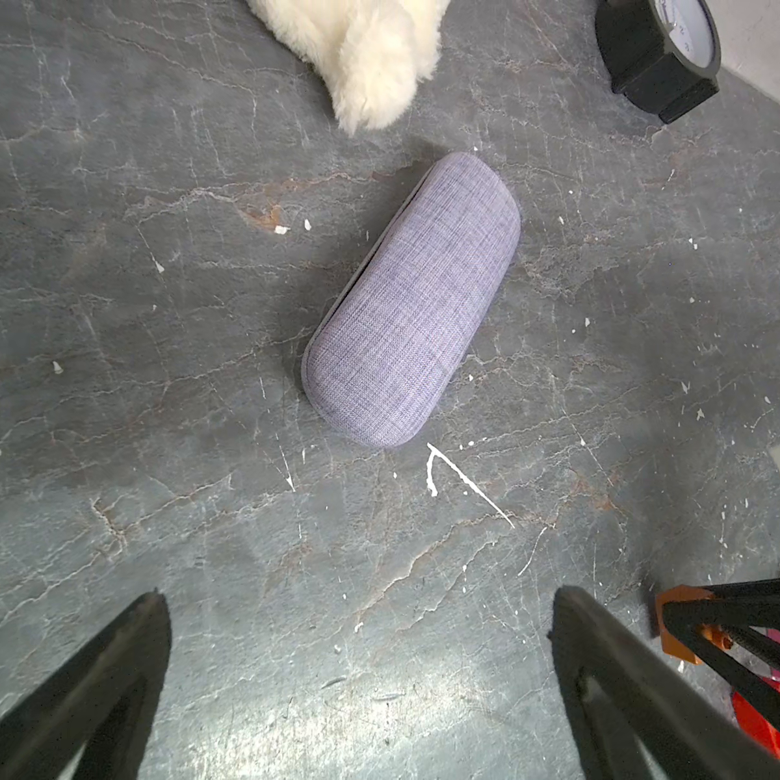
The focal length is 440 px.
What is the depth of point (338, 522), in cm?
19.9
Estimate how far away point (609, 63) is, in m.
0.358
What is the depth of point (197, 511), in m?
0.175
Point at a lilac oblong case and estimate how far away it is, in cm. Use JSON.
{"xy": [394, 334], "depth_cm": 18.5}
